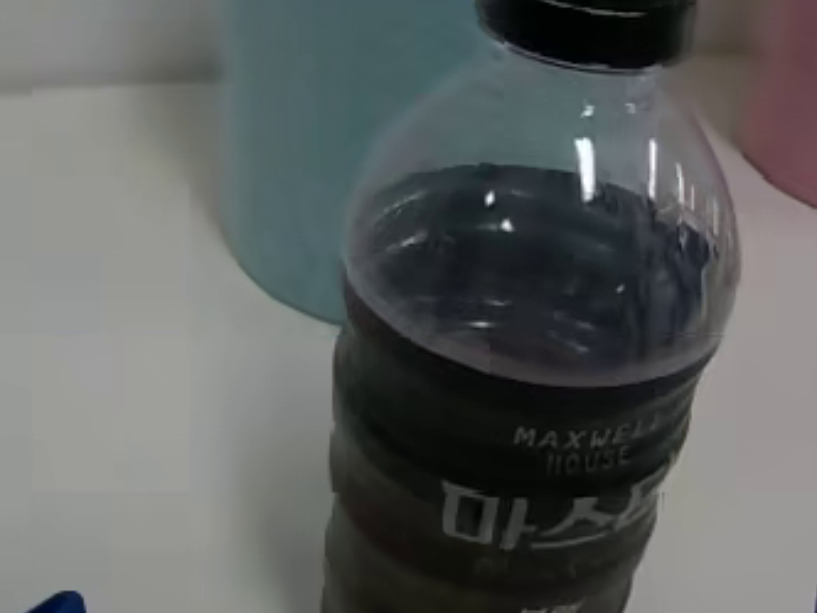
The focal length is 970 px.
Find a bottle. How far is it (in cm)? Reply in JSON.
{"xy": [532, 299], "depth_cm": 14.2}
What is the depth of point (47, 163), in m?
0.413
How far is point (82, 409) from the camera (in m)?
0.292
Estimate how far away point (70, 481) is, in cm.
26.7
